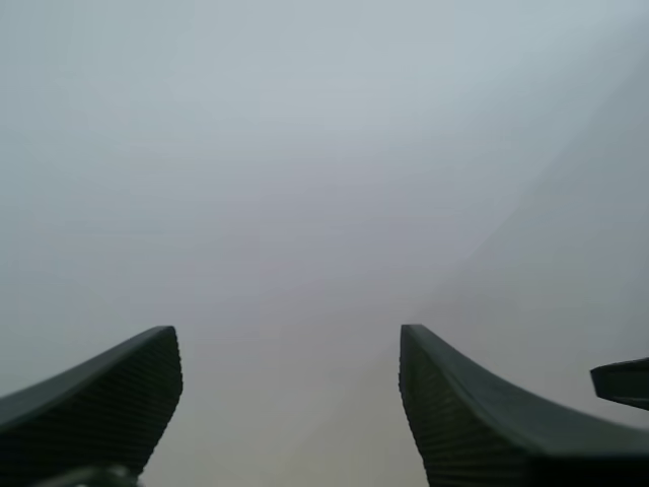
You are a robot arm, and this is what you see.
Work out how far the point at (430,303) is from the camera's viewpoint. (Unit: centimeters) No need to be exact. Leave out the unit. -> 52
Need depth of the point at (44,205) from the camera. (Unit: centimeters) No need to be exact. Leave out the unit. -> 43
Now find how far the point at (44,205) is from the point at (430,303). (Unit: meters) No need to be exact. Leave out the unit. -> 0.47
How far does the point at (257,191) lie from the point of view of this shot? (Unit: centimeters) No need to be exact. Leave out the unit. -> 47
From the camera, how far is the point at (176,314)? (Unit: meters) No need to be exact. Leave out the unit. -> 0.46
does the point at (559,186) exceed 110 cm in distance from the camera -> No.
